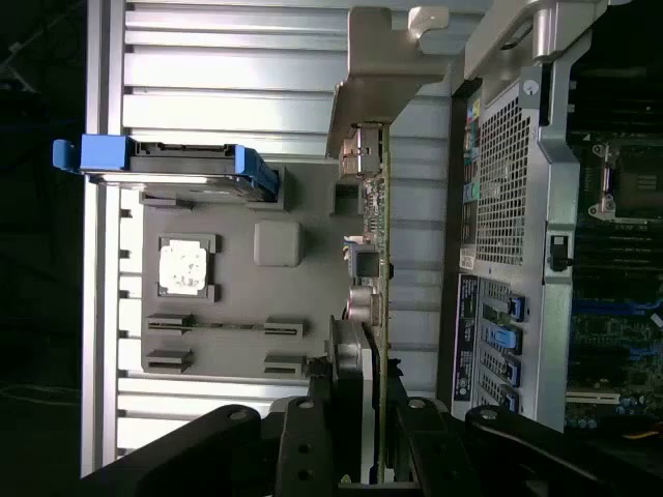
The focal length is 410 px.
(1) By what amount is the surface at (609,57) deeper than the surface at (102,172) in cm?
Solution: 9.6 cm
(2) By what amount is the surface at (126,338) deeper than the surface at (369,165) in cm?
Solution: 27.8 cm
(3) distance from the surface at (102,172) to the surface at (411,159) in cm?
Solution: 26.3 cm
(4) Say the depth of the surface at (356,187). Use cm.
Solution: 36.3 cm
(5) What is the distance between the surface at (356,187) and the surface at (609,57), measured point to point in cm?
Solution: 23.5 cm
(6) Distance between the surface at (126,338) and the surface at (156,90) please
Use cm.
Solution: 24.7 cm
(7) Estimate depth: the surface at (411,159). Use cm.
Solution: 38.8 cm
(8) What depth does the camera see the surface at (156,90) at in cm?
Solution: 39.5 cm
